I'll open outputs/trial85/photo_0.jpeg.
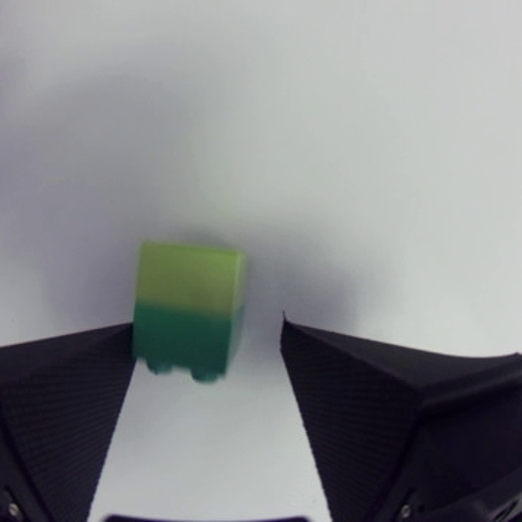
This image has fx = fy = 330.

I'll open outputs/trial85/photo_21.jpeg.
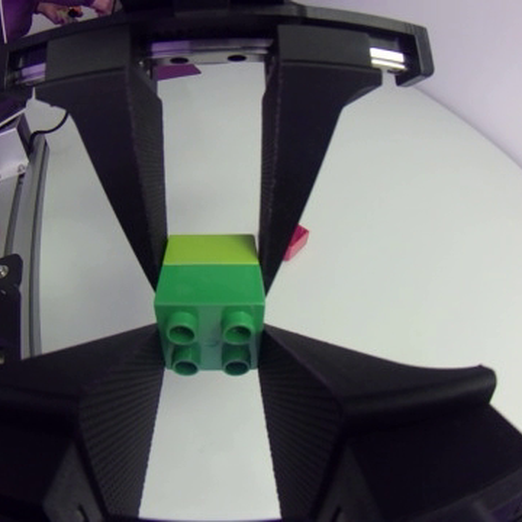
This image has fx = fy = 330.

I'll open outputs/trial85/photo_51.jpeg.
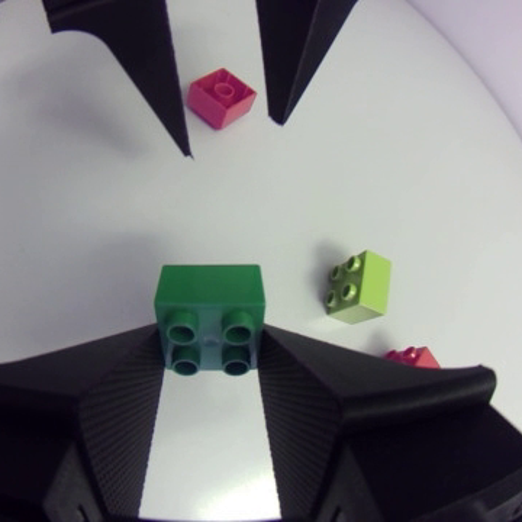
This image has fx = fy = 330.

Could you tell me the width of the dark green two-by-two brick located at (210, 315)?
33 millimetres.

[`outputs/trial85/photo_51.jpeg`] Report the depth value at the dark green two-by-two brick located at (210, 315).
100 millimetres.

